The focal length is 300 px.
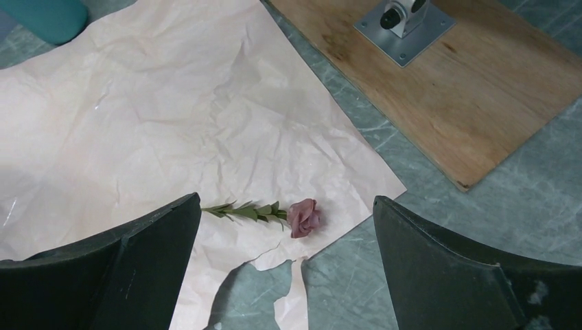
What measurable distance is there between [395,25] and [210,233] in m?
0.365

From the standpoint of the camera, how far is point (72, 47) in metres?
0.532

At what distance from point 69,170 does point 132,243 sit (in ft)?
1.612

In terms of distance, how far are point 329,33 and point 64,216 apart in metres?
0.485

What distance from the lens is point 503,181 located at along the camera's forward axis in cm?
35.6

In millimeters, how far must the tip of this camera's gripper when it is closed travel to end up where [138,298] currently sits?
76

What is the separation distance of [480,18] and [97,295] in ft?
1.646

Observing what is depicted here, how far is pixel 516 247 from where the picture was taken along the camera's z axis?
33.7 cm

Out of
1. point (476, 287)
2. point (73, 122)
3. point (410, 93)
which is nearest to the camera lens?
point (476, 287)

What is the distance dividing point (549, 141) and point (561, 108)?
4.1 cm

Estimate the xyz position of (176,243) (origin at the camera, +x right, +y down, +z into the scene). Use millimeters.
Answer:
(-48, 32, 119)

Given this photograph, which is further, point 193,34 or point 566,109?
point 193,34

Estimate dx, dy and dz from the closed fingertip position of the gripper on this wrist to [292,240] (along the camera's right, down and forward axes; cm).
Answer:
(0.1, 7.9, 23.0)

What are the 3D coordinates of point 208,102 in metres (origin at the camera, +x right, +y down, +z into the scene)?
(-0.134, -0.093, 0.452)

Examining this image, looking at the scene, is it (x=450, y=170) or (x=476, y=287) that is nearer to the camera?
(x=476, y=287)

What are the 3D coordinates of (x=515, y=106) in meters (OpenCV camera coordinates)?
(0.272, -0.071, 0.366)

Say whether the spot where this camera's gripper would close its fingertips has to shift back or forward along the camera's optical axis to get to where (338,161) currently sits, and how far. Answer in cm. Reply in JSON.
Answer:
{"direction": "forward", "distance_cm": 24.7}

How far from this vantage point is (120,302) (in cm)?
8.3

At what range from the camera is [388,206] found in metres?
0.126

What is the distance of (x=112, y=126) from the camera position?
47.5 centimetres

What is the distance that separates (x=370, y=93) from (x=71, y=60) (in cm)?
52.4

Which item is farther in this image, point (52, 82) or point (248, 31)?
point (52, 82)

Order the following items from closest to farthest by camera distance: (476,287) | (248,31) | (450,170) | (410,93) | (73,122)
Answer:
(476,287), (450,170), (410,93), (248,31), (73,122)

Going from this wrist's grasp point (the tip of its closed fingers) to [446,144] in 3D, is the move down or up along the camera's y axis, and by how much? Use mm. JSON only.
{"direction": "up", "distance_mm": 42}

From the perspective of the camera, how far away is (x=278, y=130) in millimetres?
424

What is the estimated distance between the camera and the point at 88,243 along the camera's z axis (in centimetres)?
8.5

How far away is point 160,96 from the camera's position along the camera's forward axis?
0.472m
